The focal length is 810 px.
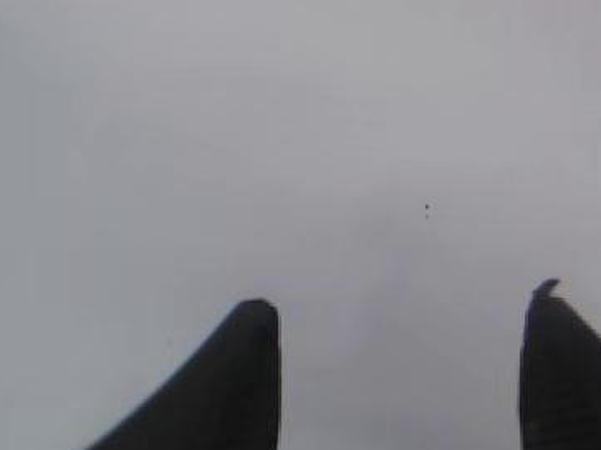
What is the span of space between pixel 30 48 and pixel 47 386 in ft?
0.385

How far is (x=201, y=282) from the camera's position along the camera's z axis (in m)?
0.299

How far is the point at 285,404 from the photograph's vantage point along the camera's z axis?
0.308 meters

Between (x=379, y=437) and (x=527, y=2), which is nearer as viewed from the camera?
(x=527, y=2)

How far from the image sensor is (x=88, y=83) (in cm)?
28.5

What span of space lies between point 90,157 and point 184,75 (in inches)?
1.69

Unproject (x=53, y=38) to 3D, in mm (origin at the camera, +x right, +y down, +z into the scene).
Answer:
(-83, -63, 282)

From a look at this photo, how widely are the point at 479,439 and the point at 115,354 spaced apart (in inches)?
5.40

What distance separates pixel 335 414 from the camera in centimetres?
30.9

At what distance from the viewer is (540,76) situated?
28.8 centimetres

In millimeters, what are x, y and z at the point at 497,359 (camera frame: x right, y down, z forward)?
(74, 51, 307)

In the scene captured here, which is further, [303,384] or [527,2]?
[303,384]

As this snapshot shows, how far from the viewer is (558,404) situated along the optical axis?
99mm

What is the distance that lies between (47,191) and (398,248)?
124mm

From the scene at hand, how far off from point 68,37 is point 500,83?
5.98 inches

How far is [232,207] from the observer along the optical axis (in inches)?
11.60

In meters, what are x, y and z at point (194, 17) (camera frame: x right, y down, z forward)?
(-0.037, -0.072, 0.282)

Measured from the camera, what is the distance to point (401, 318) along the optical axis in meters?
0.303

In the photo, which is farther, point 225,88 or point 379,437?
point 379,437

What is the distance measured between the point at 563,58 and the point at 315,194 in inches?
4.09

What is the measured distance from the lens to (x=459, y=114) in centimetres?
29.0
